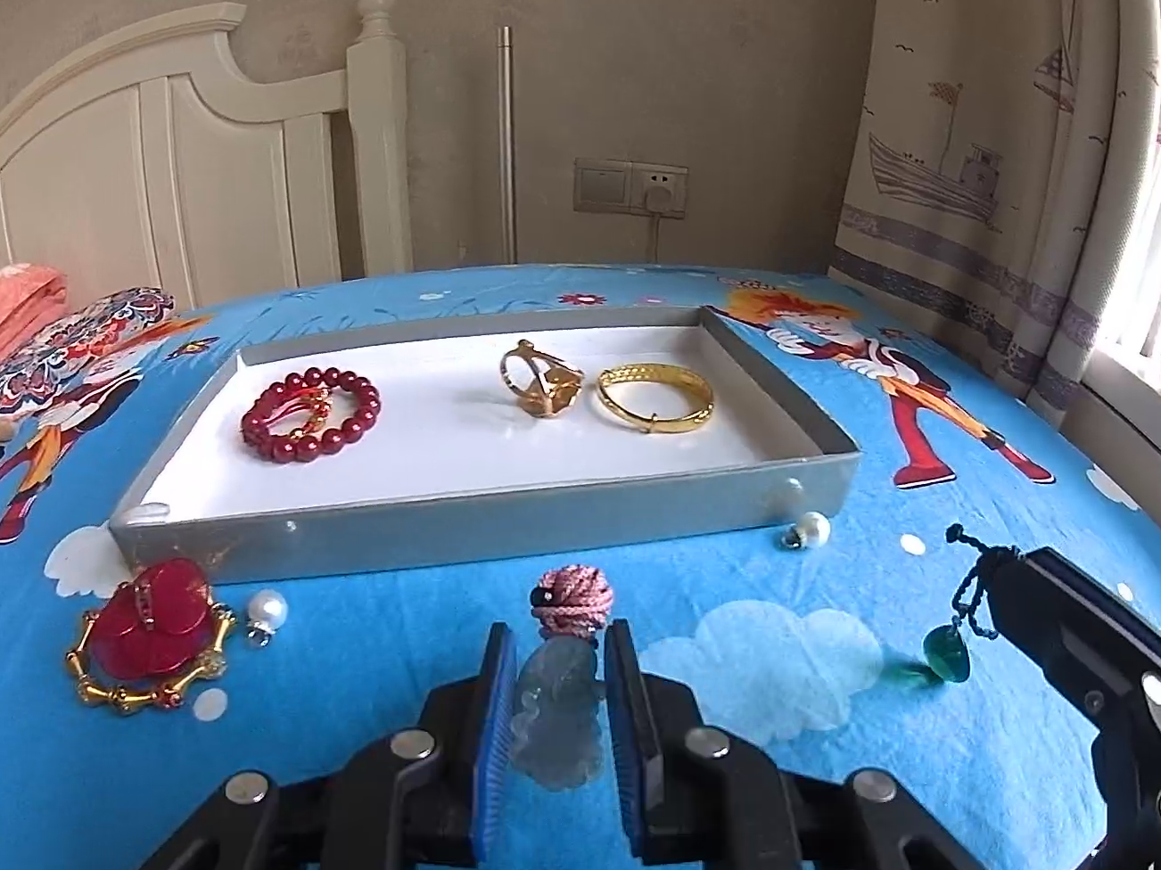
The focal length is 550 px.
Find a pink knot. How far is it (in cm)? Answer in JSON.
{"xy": [570, 601], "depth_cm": 12.6}
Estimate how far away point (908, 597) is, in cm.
17.6
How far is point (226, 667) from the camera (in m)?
0.150
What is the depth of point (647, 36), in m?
0.596
